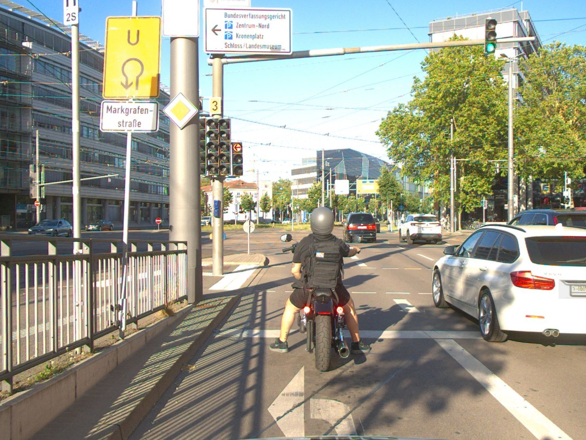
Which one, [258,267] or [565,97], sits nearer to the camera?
[258,267]

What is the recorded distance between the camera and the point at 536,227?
7.11 meters

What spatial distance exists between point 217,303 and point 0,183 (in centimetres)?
7056

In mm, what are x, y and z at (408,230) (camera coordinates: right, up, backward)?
(6426, -581, -32530)

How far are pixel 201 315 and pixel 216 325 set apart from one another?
0.36m

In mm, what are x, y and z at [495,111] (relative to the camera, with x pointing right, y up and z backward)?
(21003, 10699, -60394)

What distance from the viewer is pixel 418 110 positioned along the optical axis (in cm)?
6984

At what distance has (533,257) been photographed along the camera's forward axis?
6616 millimetres

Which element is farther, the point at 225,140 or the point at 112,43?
the point at 225,140

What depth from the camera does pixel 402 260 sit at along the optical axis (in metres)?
20.5

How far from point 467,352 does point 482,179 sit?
61.7 metres

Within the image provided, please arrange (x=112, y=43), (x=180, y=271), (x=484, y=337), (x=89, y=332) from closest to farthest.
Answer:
(x=89, y=332) < (x=112, y=43) < (x=484, y=337) < (x=180, y=271)

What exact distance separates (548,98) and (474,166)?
10319 mm

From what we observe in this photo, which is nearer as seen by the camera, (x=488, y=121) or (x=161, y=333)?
(x=161, y=333)

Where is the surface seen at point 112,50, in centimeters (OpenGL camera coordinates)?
(-192, 172, -640)

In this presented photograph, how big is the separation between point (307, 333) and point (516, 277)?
8.74ft

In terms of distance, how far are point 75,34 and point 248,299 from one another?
6570 mm

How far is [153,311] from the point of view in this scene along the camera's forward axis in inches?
279

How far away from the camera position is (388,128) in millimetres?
66420

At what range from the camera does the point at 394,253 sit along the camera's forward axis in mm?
23946

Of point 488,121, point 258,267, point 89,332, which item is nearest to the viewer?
point 89,332

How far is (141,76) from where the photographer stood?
641 cm

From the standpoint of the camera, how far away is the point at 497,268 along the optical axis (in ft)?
24.4
